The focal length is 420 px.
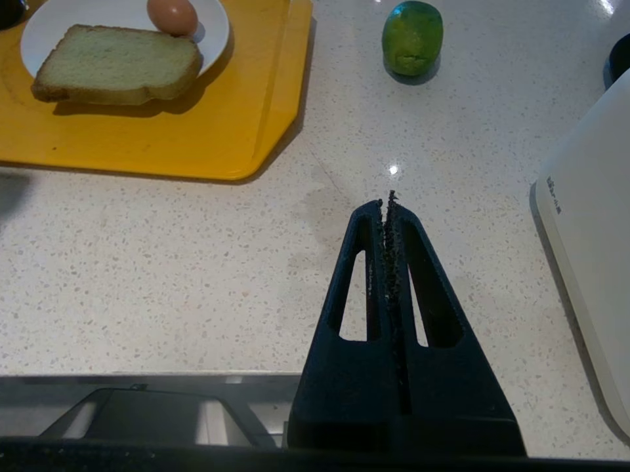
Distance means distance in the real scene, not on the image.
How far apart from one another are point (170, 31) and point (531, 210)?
39.8 centimetres

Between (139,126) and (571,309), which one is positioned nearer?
(571,309)

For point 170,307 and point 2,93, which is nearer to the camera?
point 170,307

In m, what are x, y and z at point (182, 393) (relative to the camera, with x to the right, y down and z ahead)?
(-0.095, 0.113, 0.310)

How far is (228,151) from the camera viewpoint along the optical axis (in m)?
0.403

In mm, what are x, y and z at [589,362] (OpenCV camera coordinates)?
(216, 99, 315)

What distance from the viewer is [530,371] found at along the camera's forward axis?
1.020 feet

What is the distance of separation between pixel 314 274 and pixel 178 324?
0.110m

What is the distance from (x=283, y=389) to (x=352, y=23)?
41.3 cm

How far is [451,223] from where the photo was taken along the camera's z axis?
369 mm

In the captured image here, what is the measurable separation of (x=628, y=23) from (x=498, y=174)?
1.065 ft

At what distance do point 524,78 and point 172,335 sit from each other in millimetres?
445

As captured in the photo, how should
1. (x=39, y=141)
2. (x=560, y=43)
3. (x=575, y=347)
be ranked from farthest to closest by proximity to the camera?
(x=560, y=43)
(x=39, y=141)
(x=575, y=347)

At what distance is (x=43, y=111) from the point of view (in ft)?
1.378

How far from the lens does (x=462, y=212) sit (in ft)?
1.227

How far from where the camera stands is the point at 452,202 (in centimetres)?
37.9

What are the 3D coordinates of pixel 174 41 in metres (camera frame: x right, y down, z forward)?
(-0.140, -0.196, 0.432)

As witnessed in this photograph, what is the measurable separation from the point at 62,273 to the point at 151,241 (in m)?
0.071

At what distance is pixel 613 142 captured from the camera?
0.264 meters

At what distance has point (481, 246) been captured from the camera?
1.177ft

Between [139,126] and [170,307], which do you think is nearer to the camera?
[170,307]

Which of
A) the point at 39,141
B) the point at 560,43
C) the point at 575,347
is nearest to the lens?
the point at 575,347

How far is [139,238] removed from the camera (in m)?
0.359
